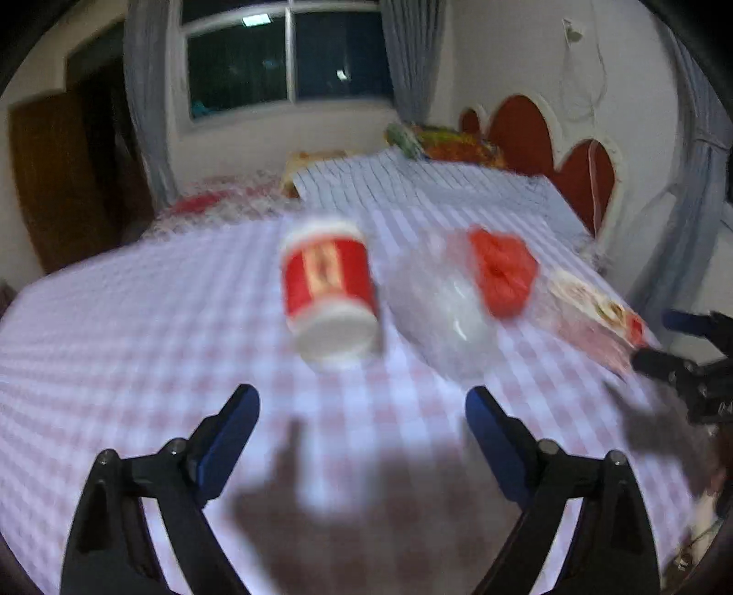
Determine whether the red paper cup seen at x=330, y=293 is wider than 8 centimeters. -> No.
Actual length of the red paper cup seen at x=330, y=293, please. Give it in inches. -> 3.7 inches.
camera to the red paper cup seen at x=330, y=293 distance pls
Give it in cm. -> 15.2 centimeters.
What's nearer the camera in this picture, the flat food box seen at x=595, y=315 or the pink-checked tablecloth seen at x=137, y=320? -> The flat food box.
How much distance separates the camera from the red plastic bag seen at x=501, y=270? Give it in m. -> 0.193 meters.
